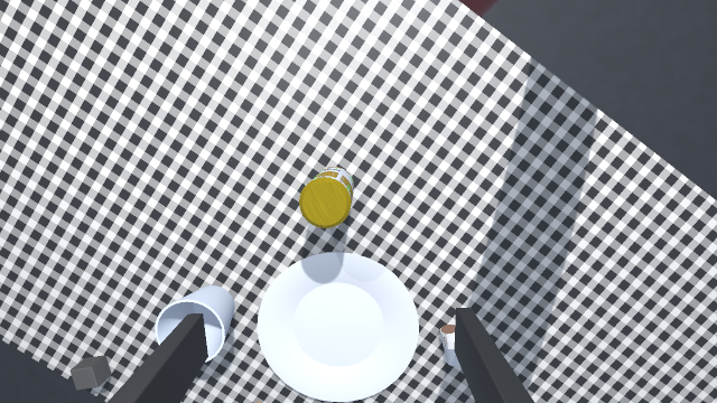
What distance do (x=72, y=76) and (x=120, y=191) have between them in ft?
0.520

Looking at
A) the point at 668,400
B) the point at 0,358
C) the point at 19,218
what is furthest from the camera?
the point at 0,358

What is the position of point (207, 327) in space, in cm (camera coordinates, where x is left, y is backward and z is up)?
(21.4, -54.5, -17.9)

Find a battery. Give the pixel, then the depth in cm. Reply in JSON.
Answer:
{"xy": [449, 344], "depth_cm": 52.9}

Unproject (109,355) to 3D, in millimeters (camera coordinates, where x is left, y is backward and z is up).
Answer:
(368, -566, -228)

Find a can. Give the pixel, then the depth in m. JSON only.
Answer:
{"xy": [327, 197], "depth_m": 0.385}

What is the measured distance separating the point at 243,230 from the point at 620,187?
20.20 inches

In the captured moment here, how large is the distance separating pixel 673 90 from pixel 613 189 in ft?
4.119

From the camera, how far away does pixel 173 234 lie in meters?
0.533

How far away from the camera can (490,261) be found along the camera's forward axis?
0.534 meters

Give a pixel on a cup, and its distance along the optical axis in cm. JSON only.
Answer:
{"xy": [213, 328], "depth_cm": 54.3}

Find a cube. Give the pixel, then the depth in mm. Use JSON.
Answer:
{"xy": [91, 373], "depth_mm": 536}

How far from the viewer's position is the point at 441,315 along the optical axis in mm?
549

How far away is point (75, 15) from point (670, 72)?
68.94 inches

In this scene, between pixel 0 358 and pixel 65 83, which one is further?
pixel 0 358

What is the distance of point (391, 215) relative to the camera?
1.720ft

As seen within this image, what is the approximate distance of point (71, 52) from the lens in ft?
1.615

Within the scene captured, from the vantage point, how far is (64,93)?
1.645ft

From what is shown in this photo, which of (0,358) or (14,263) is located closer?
(14,263)

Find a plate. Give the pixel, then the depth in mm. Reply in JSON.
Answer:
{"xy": [337, 327], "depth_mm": 550}

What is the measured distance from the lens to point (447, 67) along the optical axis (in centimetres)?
49.0

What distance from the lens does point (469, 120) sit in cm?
50.1
